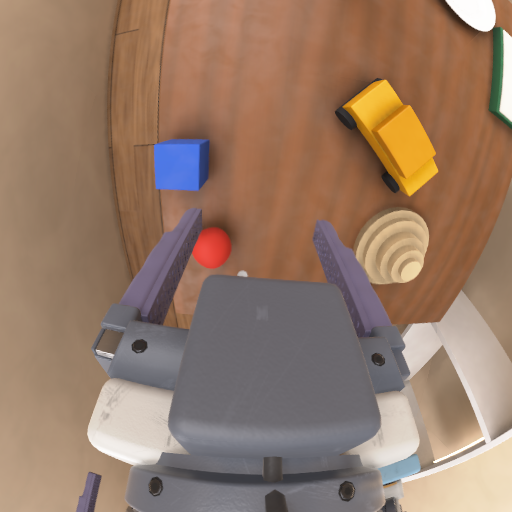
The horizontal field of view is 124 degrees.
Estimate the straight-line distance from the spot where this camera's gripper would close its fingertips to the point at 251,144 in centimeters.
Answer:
16.5

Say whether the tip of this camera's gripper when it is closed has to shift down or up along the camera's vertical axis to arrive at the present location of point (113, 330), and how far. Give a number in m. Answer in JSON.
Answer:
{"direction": "down", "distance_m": 0.048}

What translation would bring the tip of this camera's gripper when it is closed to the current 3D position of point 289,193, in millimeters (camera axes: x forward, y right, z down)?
(149, 44, -63)

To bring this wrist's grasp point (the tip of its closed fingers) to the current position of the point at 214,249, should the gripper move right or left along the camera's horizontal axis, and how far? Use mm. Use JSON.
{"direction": "left", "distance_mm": 56}

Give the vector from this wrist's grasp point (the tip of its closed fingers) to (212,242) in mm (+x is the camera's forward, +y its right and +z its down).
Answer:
(141, -59, 5)

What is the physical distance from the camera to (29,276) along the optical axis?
0.580 m

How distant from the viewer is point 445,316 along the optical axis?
0.687 meters

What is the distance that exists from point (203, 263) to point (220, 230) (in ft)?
0.170

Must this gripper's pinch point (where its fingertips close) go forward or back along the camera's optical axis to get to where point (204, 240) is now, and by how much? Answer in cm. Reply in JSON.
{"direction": "forward", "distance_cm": 14.0}

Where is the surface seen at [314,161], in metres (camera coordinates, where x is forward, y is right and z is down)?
(0.290, 0.077, -0.125)

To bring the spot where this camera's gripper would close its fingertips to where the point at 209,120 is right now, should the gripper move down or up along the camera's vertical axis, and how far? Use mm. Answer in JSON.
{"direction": "up", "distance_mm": 149}

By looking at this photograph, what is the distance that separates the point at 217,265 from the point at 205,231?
0.163 feet

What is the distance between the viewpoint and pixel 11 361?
17.39 inches

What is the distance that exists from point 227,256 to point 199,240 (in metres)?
0.046

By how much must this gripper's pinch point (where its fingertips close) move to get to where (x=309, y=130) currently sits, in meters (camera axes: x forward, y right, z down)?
(0.101, 0.066, -0.137)

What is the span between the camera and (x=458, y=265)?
0.378m

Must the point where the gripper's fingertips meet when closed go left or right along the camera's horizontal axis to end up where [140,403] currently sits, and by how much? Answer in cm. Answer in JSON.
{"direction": "left", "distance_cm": 2.8}

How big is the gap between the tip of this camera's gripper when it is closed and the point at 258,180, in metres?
0.161

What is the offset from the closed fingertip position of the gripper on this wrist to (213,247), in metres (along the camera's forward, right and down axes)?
(0.140, -0.058, 0.012)

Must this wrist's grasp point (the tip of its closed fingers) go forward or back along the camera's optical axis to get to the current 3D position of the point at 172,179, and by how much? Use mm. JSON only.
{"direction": "forward", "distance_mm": 85}
